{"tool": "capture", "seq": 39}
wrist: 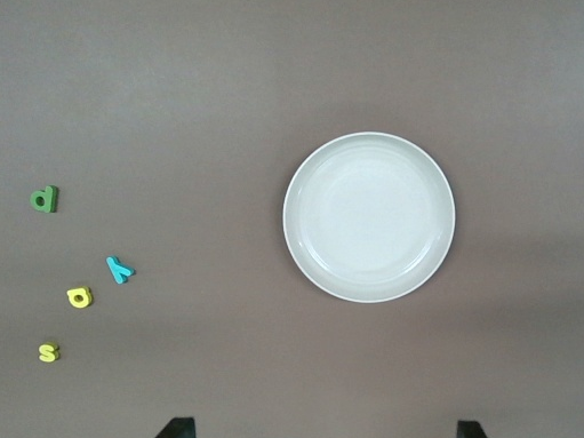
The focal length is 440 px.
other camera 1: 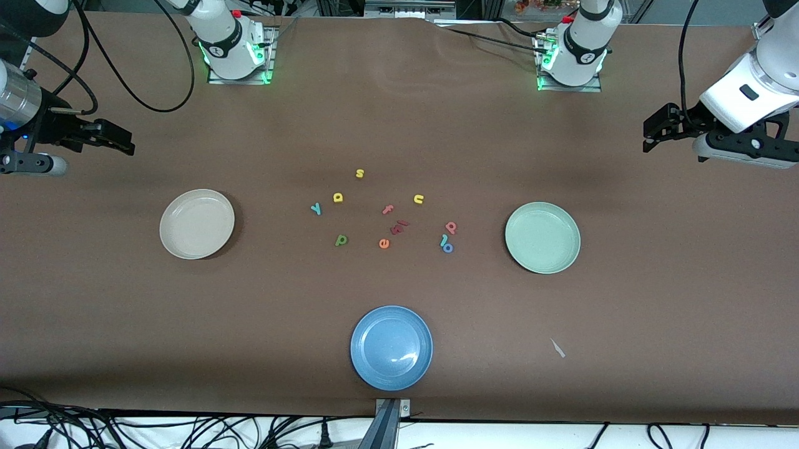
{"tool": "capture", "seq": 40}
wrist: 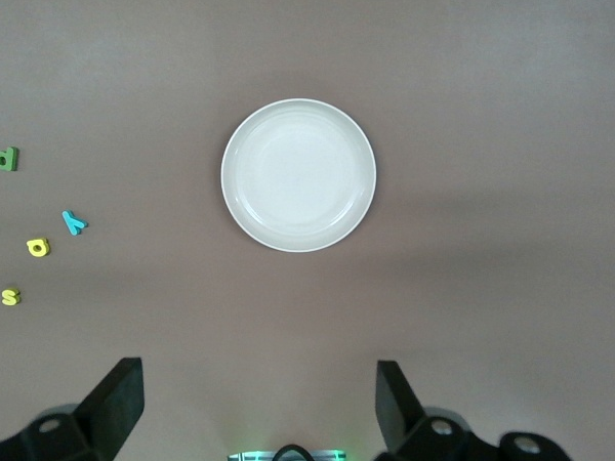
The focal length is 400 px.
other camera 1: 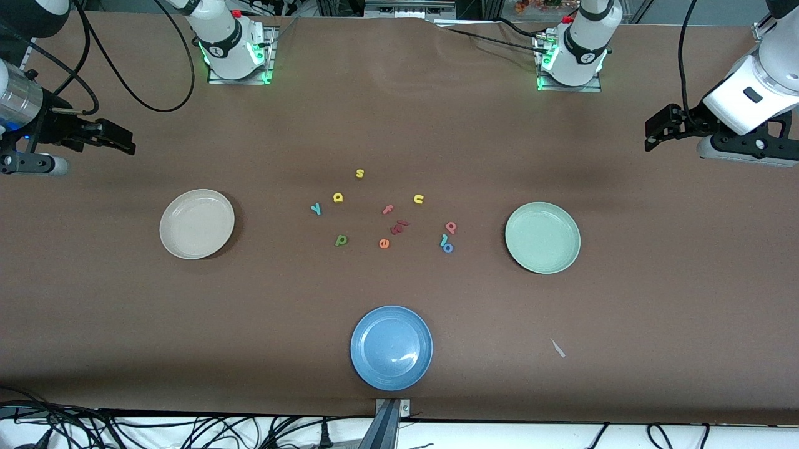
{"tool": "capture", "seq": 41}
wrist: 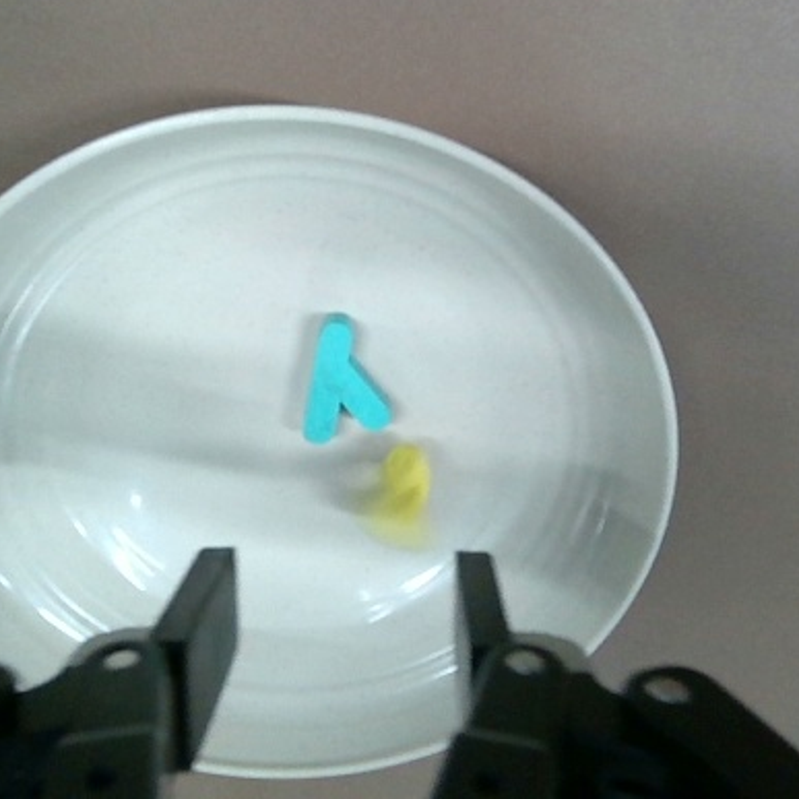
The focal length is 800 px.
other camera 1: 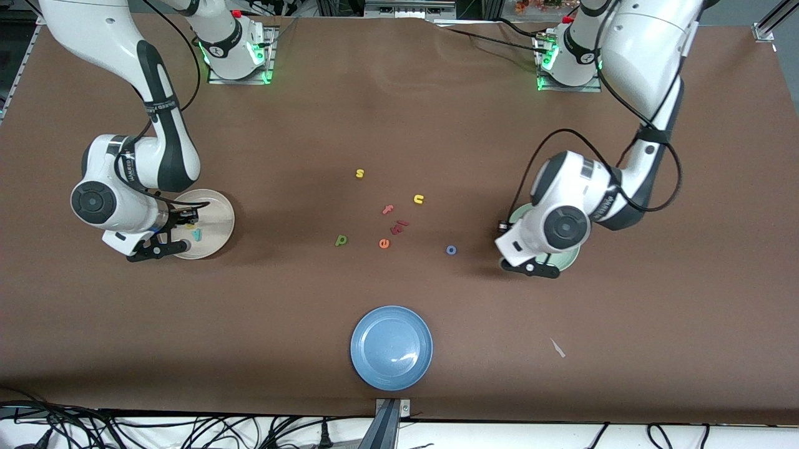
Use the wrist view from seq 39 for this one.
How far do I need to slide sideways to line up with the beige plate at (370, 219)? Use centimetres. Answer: Right 2.8 cm.
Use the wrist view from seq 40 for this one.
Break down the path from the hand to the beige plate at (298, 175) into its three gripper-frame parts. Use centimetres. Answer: Right 2.7 cm, up 8.2 cm and forward 37.4 cm.
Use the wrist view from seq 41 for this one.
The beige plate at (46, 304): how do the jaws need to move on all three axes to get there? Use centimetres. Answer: Left 7.6 cm, up 5.6 cm and forward 3.9 cm.
